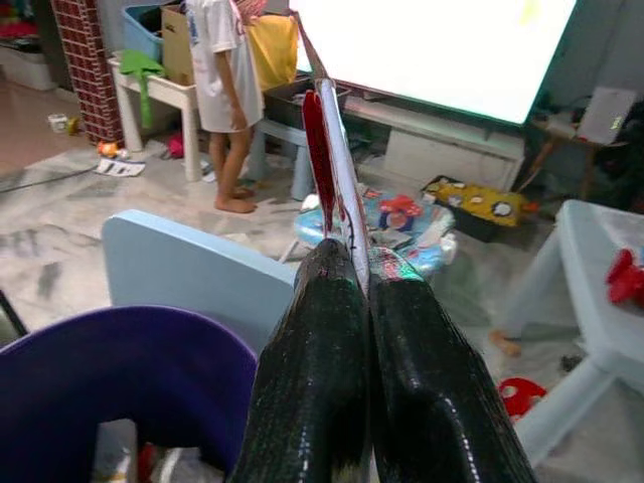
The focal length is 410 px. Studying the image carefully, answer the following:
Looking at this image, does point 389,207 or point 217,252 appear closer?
point 217,252

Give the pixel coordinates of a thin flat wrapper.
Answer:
(330, 151)

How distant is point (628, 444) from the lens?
100.4cm

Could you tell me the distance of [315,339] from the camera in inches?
2.34

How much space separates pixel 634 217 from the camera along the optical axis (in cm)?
96.3

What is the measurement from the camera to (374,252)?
3.32 inches

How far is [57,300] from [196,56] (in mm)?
873

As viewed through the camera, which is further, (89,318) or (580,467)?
(580,467)

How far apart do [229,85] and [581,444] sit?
1.418 m

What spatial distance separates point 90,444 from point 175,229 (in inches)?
10.26

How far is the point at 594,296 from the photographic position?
72.7cm

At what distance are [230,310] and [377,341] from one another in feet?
1.335

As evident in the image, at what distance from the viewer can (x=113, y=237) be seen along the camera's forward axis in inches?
19.53

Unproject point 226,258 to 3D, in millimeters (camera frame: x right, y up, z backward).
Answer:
(-96, -23, -423)

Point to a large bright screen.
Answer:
[443,51]

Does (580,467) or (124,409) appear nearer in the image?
(124,409)

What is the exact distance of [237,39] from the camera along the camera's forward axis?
1304mm

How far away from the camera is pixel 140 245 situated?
479 millimetres

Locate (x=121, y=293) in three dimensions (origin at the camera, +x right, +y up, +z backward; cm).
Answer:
(-25.9, -7.6, -53.6)
